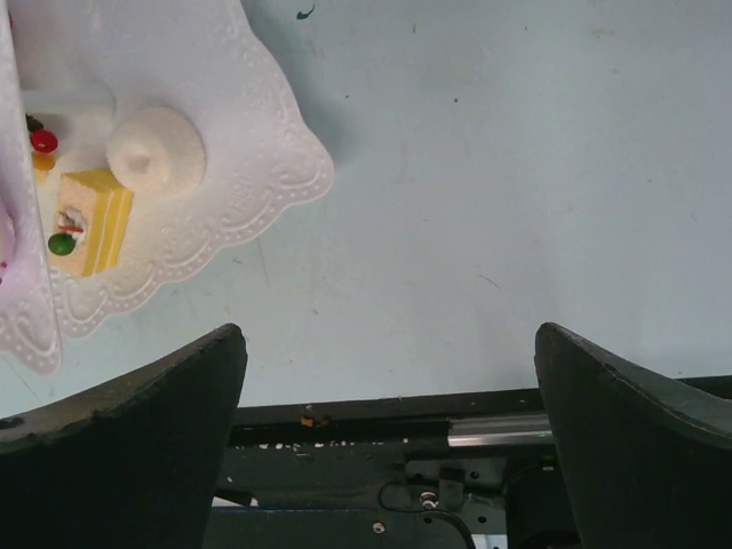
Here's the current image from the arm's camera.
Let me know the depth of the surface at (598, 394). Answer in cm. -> Roughly 10.1 centimetres from the viewpoint.
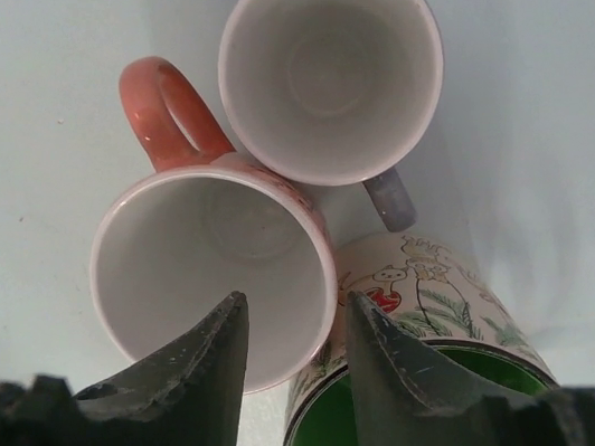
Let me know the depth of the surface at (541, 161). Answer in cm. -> Roughly 23.8 centimetres from the viewpoint.
